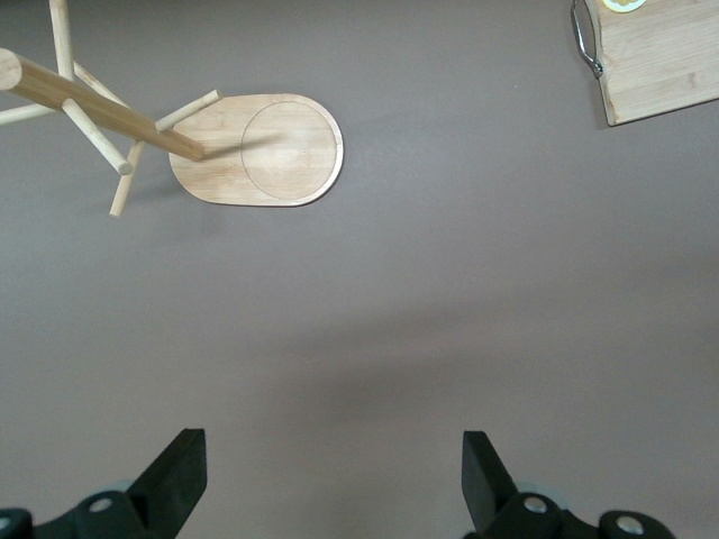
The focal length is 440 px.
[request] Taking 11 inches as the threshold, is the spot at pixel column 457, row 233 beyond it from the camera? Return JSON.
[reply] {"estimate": true}
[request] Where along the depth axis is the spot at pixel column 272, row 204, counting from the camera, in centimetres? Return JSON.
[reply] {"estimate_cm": 54.4}
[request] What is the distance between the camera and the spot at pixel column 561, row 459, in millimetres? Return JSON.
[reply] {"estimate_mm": 577}
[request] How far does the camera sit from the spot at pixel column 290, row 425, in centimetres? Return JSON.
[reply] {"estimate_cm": 58.5}
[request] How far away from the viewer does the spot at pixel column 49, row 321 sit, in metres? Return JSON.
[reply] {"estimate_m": 0.579}
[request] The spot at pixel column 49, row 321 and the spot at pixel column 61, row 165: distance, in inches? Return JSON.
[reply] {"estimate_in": 8.2}
